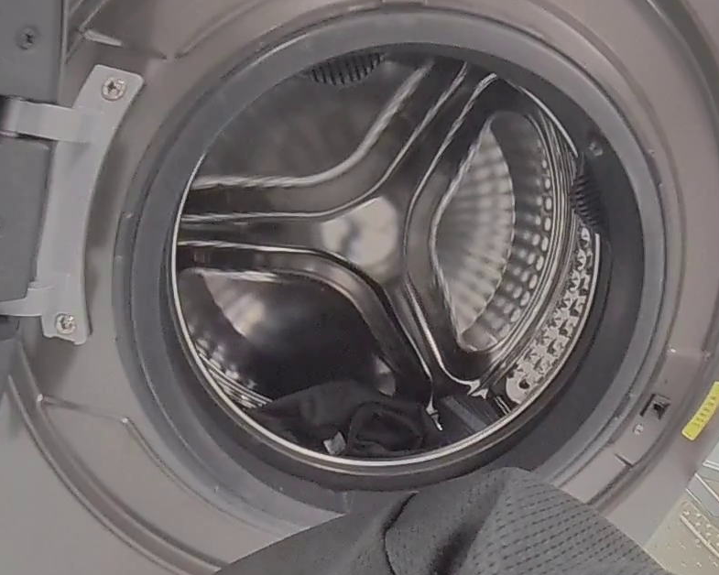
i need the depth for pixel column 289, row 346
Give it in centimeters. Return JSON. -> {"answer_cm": 58.1}
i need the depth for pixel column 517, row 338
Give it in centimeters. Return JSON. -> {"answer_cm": 60.6}
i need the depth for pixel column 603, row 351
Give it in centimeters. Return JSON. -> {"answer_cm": 30.8}
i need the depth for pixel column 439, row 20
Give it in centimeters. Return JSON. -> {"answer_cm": 21.8}
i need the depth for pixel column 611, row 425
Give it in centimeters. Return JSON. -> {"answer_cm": 29.9}
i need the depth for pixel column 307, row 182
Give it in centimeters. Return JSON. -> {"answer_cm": 51.0}
